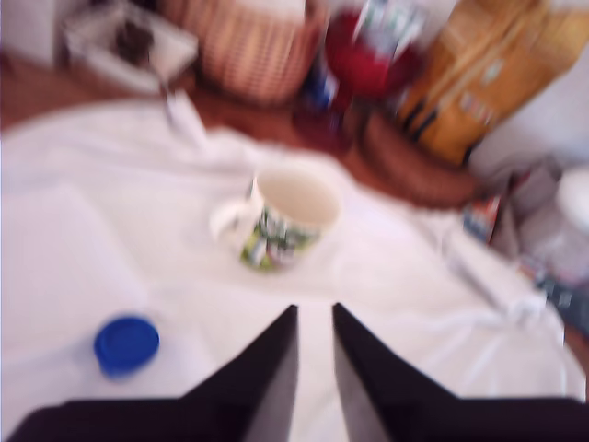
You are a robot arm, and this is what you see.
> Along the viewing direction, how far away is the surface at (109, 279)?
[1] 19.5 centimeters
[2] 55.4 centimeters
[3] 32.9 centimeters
[3]
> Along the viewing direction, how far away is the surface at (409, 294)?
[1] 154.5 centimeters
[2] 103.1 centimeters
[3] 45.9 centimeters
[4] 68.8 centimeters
[3]
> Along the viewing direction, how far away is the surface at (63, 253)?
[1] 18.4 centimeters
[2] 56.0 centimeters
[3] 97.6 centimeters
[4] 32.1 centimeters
[4]
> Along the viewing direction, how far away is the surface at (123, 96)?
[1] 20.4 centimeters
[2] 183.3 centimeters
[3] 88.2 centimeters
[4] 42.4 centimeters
[4]
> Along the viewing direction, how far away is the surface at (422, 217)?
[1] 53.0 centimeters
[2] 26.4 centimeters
[1]
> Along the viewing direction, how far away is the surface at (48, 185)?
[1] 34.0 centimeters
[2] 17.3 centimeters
[1]
